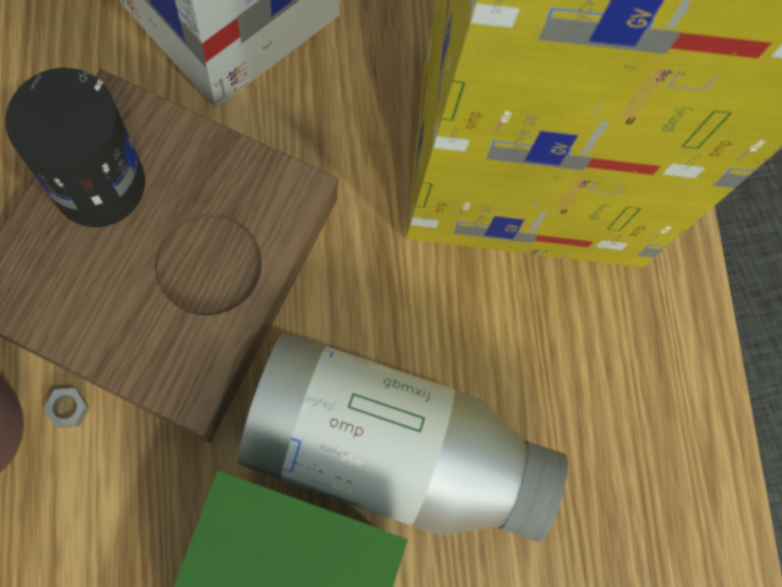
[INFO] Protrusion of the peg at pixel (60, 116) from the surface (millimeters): 53
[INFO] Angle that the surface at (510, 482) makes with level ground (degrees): 28
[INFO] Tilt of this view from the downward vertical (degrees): 16
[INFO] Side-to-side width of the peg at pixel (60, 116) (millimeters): 34
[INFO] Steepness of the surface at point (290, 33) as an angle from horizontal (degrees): 90
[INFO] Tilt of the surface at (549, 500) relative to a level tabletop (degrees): 12
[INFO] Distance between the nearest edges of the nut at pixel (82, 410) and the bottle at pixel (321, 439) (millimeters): 60
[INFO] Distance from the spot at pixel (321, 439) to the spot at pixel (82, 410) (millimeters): 94
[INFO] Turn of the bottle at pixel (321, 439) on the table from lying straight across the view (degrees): 18
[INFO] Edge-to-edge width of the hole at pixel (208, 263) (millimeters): 38
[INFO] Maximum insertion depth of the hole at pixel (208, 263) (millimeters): 5
